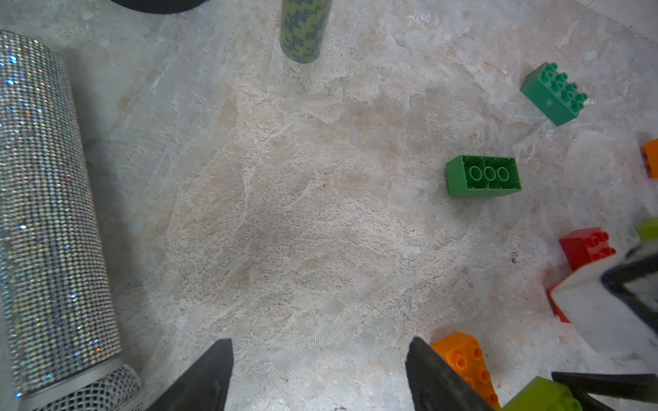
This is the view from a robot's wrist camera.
### Should someone who says the orange brick at (458, 348) appears right of the gripper in the wrist camera view be corrected? Return JSON.
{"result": "no"}

### To crop this photo so the orange brick at (458, 348) stays in but the red lego at (586, 247) is cut off, which side should I trim from, right or left? Return JSON.
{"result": "right"}

### If you convert top-origin pixel y to y-up coordinates using y' = height - y, which has the larger y', the orange brick at (458, 348) or the red lego at (586, 247)? Return JSON.
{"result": "the red lego"}

### Judging by the camera image, is 'the gripper is not to the right of the red lego at (586, 247)' false or true? Return JSON.
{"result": "true"}

